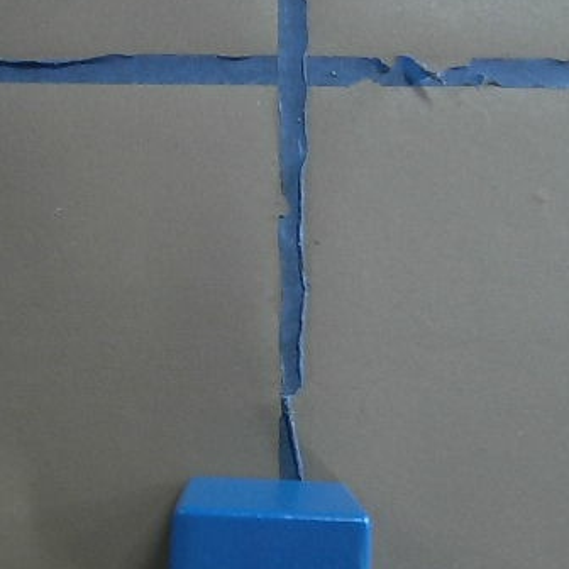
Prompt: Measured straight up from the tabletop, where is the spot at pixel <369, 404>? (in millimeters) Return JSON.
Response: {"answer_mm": 0}

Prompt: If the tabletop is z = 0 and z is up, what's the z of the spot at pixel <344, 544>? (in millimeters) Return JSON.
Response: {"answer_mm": 51}

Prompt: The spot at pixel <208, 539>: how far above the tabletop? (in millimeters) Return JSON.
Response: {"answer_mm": 51}

